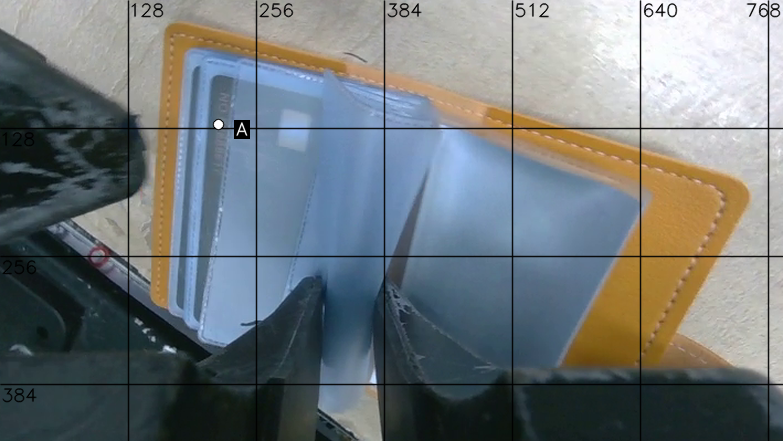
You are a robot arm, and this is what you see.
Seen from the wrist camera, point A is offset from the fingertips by 1.6 in to the left.
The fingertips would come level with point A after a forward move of 1.4 in.
